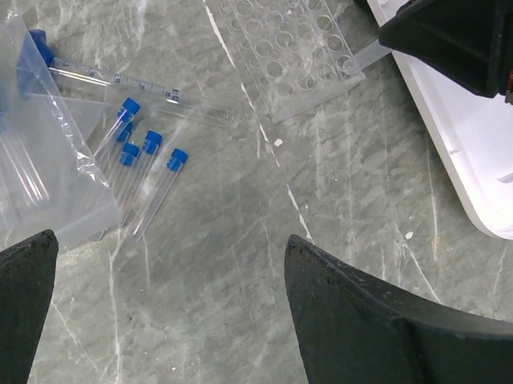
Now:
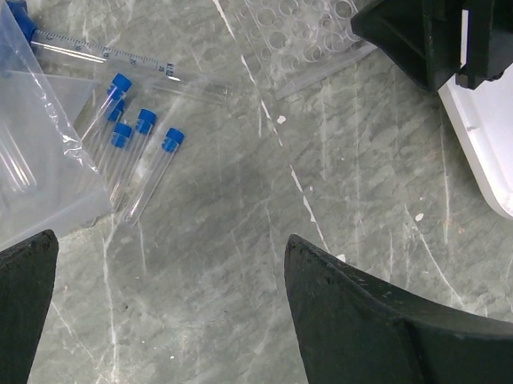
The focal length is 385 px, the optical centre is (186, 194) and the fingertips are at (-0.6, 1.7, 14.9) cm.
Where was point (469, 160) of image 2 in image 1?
[452, 181]
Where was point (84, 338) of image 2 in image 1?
[89, 348]
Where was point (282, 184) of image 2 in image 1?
[279, 202]
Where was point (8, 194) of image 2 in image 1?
[21, 208]
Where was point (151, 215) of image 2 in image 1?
[155, 230]
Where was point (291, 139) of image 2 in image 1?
[287, 161]
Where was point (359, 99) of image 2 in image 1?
[350, 125]
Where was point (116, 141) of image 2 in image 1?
[124, 160]
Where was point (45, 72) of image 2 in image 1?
[62, 95]
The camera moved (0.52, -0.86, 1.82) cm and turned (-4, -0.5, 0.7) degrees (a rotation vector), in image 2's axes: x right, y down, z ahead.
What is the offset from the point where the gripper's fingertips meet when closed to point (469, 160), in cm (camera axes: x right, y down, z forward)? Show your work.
In image 1: (452, 181)
Lens distortion: small
Without the rotation = (452, 181) rotated by (4, 0.5, -0.7) degrees = (458, 151)
Parallax in x = 458 - 469 = -11 px
Pixels from centre = 458 - 186 = 272 px
Depth = (focal length * move right - pixels from centre * move ahead) / parallax = (385 * 0.52 - 272 * 1.82) / (-11) = (200.2 - 495.04) / (-11) = -294.84 / (-11) = 26.8 cm
Right of the camera ≈ 20.0 cm
Down from the camera ≈ -2.4 cm
Offset = (right, down, depth) - fingertips = (20.0, -2.4, 26.8) - (-0.6, 1.7, 14.9) = (20.6, -4.1, 11.9) cm
If I closed now, would that point be between the fingertips? no
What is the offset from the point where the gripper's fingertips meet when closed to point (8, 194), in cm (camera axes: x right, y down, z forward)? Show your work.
In image 1: (21, 208)
Lens distortion: small
Without the rotation = (21, 208) rotated by (4, 0.5, -0.7) degrees = (25, 183)
Parallax in x = 25 - 8 = 17 px
Pixels from centre = 25 - 186 = -161 px
Depth = (focal length * move right - pixels from centre * move ahead) / parallax = (385 * 0.52 - (-161) * 1.82) / 17 = (200.2 - (-293.02)) / 17 = 493.22 / 17 = 29.0 cm
Right of the camera = (x - centre x) * depth / focal length = (8 - 186) * 29.0 / 385 = -13.4 cm
Down from the camera = (y - centre y) * depth / focal length = (194 - 194) * 29.0 / 385 = 0.0 cm
Offset = (right, down, depth) - fingertips = (-13.4, 0.0, 29.0) - (-0.6, 1.7, 14.9) = (-12.8, -1.7, 14.1) cm
If I closed now, would that point be between the fingertips? no
